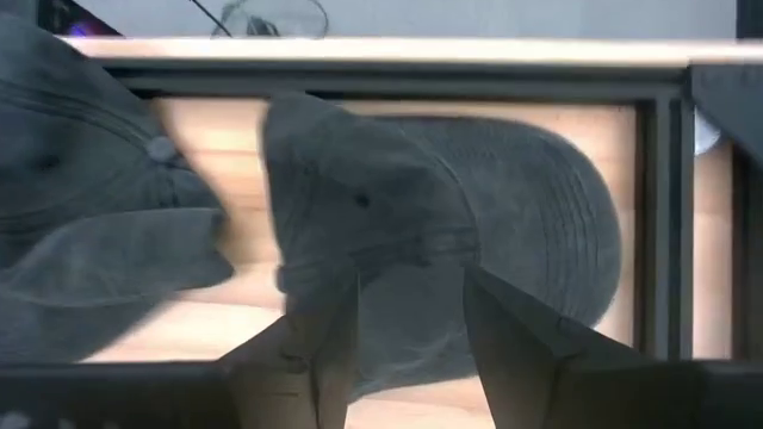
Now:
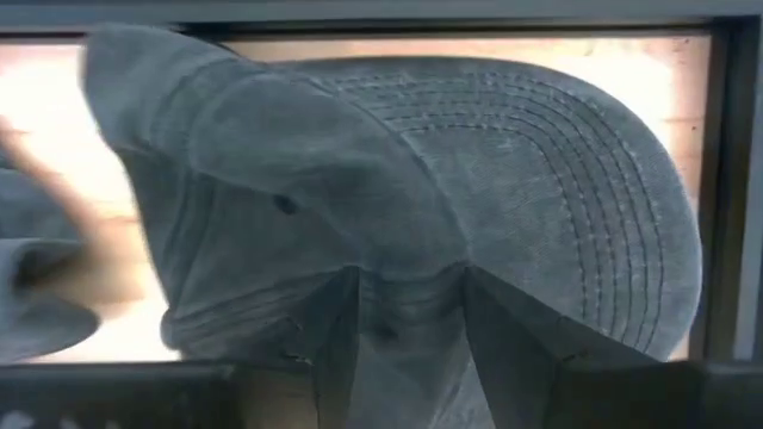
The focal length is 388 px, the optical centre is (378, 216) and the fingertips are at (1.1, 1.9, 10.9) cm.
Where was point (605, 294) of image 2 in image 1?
[561, 257]
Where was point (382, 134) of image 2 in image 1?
[431, 153]
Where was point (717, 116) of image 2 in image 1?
[640, 157]
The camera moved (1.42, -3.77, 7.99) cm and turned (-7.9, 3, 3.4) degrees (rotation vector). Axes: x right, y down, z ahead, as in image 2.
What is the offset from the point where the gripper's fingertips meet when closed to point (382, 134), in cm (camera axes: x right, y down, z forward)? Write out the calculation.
In image 1: (431, 153)
Lens distortion: small
Without the rotation = (431, 153) rotated by (7.9, -3, -3.4) degrees = (406, 94)
Shift in y = 94 - 134 = -40 px
Pixels from centre = 94 - 216 = -122 px
Depth = (focal length * move down - pixels from centre * move ahead) / shift = (388 * (-3.77) - (-122) * 7.99) / (-40) = (-1462.76 - (-974.78)) / (-40) = -487.98 / (-40) = 12.2 cm
Right of the camera = (x - centre x) * depth / focal length = (382 - 378) * 12.2 / 388 = 0.1 cm
Down from the camera = (y - centre y) * depth / focal length = (134 - 216) * 12.2 / 388 = -2.6 cm
From the fingertips = (right, down, depth) - fingertips = (0.1, -2.6, 12.2) - (1.1, 1.9, 10.9) = (-1.0, -4.5, 1.3) cm
Between the fingers? no
